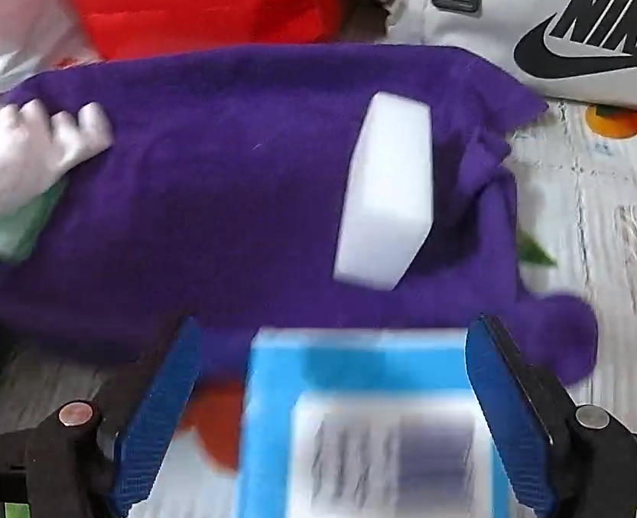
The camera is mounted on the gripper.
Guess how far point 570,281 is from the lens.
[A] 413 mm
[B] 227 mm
[B]

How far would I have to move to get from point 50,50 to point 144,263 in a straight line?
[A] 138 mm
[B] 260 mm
[B]

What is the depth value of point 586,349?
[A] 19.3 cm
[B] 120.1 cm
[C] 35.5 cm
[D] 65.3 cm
[A]

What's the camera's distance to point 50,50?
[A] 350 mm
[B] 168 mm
[A]

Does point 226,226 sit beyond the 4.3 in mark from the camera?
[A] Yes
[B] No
[A]

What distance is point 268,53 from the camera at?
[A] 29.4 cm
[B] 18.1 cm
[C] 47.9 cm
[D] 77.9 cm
[A]

